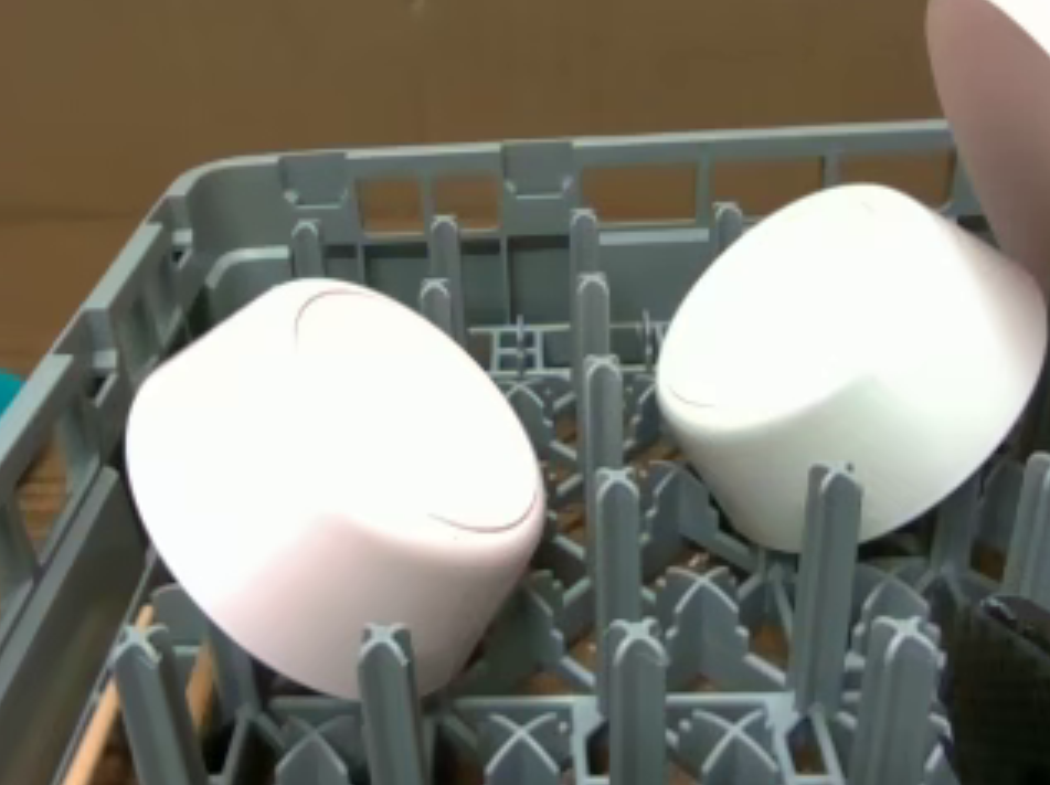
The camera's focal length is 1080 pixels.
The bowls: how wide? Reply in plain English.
The bowls measures 4.1 inches across.

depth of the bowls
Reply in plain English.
The distance from the camera to the bowls is 9.7 inches.

